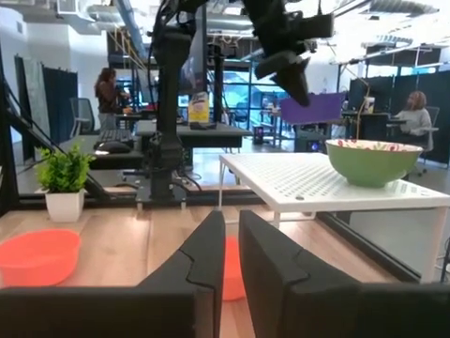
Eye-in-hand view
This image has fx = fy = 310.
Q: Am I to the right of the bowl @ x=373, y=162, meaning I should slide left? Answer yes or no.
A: no
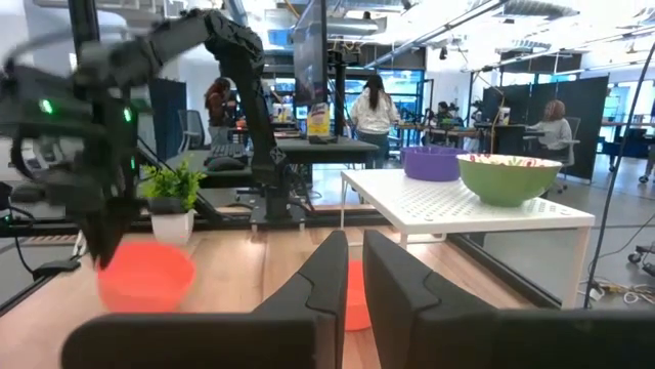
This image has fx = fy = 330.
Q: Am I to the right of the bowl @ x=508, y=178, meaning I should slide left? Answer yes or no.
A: no
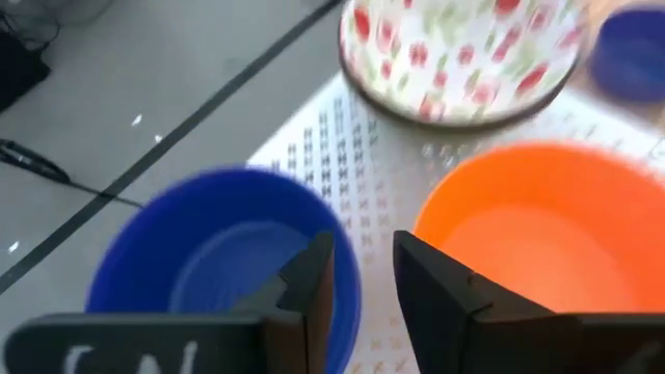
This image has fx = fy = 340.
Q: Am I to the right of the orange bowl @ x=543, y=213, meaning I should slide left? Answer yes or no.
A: no
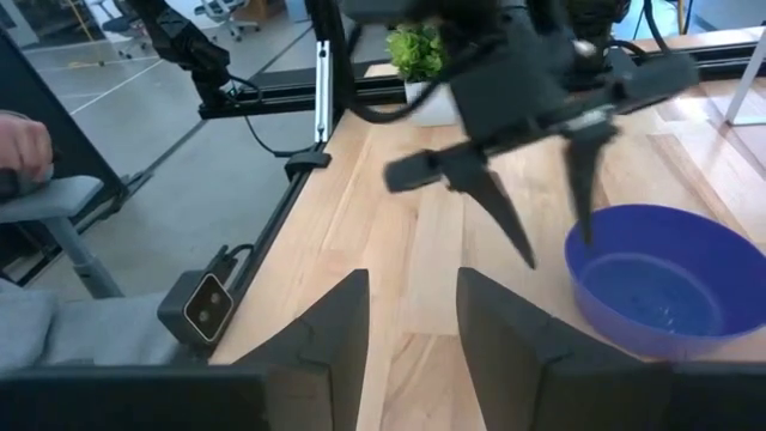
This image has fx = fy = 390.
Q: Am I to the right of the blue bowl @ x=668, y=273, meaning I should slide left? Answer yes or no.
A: no
